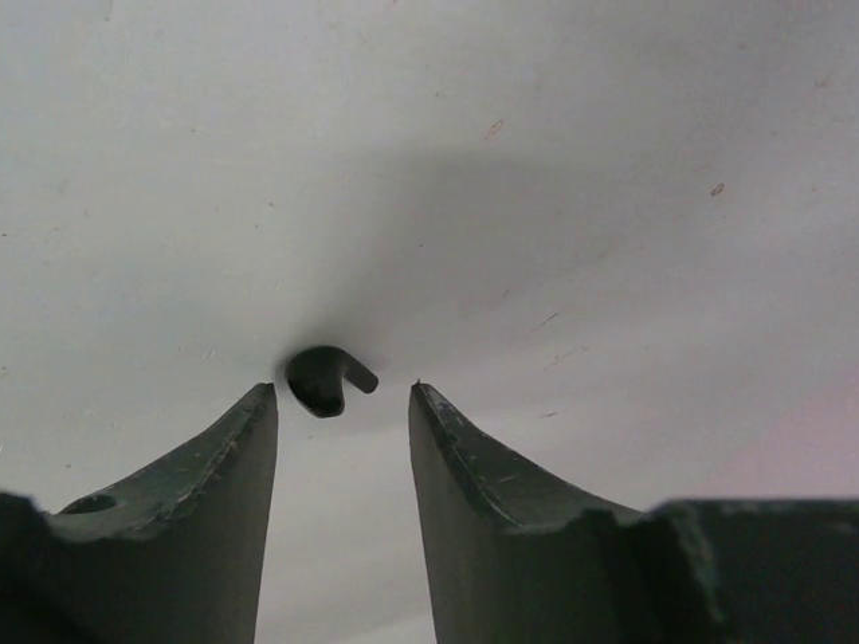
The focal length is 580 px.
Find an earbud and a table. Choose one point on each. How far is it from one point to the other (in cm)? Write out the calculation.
Earbud: at (324, 380), depth ≈ 14.7 cm
Table: at (39, 201), depth ≈ 9.6 cm
Gap across the image ≈ 5.8 cm
Depth gap = 14.7 − 9.6 = 5.1 cm
Straight-line distance = √(gap across the image² + depth gap²) = √(5.8² + 5.1²) = 7.7 cm
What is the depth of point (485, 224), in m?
0.139
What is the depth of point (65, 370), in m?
0.126
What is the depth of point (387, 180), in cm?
11.9
